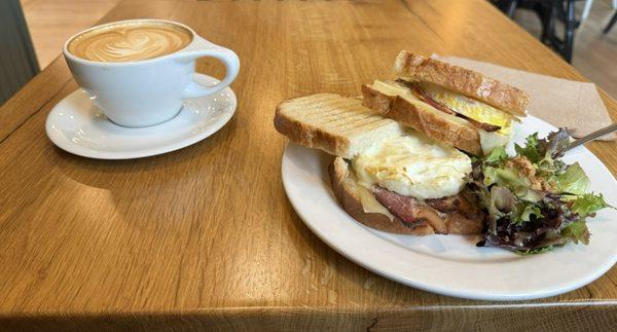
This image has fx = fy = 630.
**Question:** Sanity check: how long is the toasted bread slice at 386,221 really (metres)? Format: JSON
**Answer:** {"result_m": 0.103}

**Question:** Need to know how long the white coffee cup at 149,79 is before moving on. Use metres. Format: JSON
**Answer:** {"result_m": 0.125}

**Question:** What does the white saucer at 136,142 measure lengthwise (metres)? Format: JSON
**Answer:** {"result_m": 0.154}

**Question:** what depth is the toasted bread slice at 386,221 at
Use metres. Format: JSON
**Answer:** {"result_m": 0.416}

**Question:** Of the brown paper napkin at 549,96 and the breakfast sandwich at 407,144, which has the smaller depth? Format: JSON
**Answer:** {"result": "breakfast sandwich"}

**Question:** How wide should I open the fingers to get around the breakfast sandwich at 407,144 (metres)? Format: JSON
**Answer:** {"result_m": 0.168}

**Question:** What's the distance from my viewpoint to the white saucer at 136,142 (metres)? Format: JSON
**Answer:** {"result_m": 0.505}

